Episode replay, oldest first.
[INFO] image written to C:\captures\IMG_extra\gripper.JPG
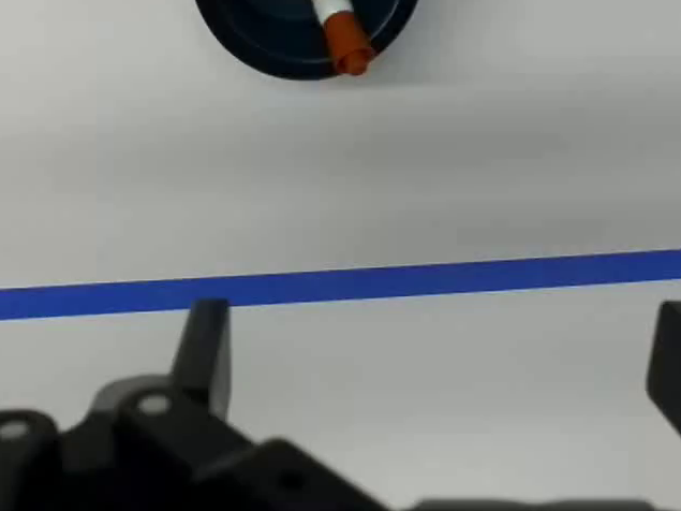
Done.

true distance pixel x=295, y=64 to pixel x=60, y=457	0.279 m
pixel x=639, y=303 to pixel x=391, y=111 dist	0.234 m
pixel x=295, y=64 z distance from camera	0.360 m
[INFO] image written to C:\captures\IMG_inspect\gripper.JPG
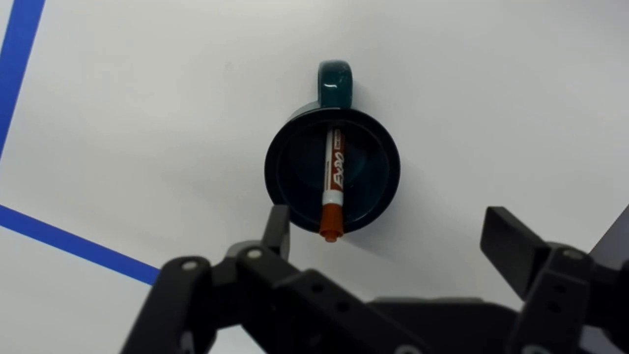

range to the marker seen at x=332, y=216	0.279 m
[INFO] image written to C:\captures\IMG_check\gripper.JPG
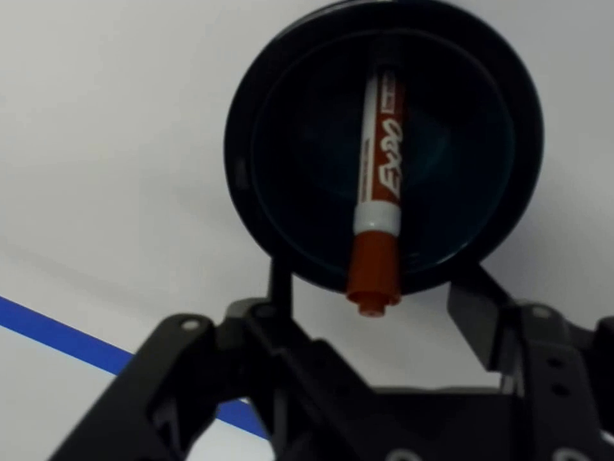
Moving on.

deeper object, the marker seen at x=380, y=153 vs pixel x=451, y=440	the marker seen at x=380, y=153
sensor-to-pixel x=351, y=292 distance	0.159 m
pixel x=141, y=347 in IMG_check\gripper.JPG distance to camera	0.106 m
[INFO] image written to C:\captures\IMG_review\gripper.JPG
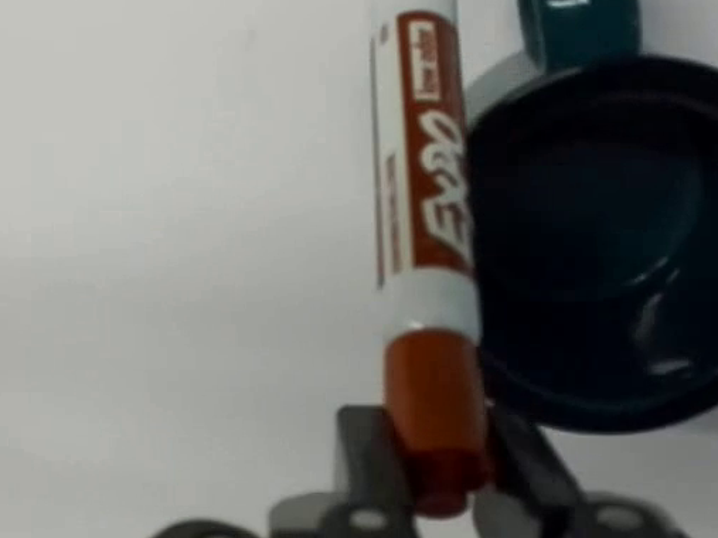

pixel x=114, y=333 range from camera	0.393 m
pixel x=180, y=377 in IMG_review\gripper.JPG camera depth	0.398 m
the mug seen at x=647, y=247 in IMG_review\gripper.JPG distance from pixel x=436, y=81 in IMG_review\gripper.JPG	0.176 m
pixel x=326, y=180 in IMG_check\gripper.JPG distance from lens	0.225 m
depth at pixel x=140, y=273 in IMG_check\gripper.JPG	0.285 m
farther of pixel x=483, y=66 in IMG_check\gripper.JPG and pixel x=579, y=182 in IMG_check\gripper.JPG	pixel x=579, y=182 in IMG_check\gripper.JPG
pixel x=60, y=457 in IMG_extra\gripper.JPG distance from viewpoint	0.108 m
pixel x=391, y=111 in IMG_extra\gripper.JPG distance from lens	0.473 m
